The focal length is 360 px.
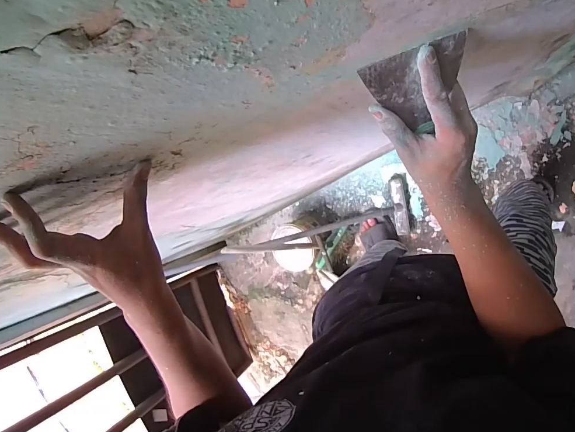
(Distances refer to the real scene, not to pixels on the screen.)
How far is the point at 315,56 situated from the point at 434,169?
15.9 centimetres

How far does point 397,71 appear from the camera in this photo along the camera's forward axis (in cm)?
25.4

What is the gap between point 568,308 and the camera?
3.582 feet

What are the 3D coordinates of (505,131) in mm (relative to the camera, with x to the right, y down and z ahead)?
(759, -294, 1072)

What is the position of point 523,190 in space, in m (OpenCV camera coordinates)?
(0.537, -0.052, 0.697)

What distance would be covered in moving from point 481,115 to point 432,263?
887 mm

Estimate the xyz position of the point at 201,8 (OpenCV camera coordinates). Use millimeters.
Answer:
(-35, -73, 113)

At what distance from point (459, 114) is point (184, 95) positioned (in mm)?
225

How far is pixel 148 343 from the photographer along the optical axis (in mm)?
293

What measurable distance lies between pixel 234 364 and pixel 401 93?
195.6 centimetres

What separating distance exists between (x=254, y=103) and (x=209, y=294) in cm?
179.6

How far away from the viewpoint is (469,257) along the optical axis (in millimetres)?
328

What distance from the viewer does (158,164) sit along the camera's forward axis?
0.270 m

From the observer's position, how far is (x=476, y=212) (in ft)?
1.038

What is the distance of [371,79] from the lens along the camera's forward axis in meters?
0.256

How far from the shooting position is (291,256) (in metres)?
1.442

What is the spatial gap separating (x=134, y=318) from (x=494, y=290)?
34.1 centimetres

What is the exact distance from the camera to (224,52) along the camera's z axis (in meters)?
0.152
